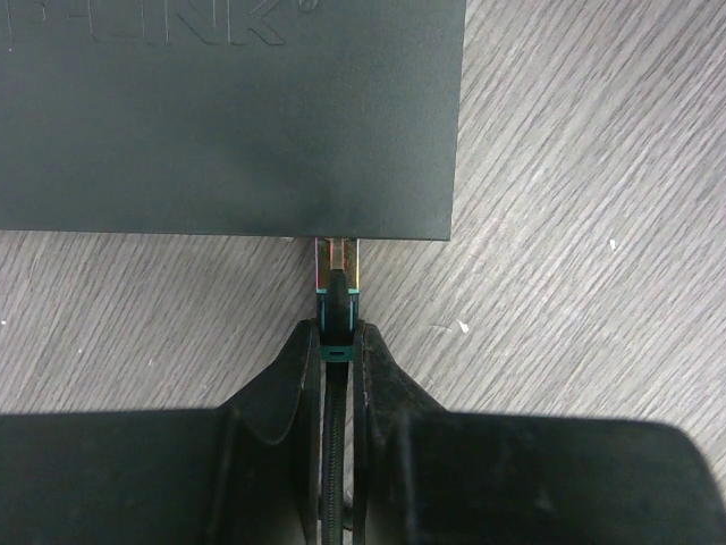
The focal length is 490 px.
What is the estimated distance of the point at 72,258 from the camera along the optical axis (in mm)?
147

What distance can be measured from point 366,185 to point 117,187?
0.200 ft

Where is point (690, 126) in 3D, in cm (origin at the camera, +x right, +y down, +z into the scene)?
(9.1, -4.1, 13.9)

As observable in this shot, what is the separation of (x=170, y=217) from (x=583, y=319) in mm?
123

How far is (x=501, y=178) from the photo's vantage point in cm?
14.2

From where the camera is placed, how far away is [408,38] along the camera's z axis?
116mm

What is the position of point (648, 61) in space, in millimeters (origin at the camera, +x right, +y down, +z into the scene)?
(77, -57, 135)

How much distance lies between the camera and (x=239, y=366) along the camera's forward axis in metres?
0.16

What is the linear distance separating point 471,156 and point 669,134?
55 mm

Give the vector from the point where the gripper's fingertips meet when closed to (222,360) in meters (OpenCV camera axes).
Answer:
(-0.035, 0.009, 0.006)

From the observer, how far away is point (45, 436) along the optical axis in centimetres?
3.2

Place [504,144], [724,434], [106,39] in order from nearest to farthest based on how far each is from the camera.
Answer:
[106,39], [504,144], [724,434]

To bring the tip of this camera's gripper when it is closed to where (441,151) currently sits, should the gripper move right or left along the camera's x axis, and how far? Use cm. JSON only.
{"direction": "right", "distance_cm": 2.9}

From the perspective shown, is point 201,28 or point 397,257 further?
point 397,257

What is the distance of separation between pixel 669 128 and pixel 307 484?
0.13 m

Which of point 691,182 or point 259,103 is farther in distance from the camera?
point 691,182

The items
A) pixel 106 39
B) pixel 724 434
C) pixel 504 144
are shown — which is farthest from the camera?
pixel 724 434

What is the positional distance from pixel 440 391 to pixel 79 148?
4.84 inches

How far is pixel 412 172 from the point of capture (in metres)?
0.12

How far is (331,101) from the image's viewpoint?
0.12m

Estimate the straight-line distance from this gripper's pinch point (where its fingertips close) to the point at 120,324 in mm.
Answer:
68

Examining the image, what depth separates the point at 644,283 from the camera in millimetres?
150

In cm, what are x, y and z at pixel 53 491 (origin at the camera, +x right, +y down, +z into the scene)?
(-1.9, 1.4, 3.0)

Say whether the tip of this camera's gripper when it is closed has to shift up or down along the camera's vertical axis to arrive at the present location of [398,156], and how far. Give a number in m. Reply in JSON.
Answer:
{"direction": "up", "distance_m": 0.047}

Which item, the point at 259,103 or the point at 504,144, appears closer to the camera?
the point at 259,103

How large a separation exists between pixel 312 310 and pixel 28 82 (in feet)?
0.31

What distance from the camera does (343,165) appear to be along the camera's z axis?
11.8 cm
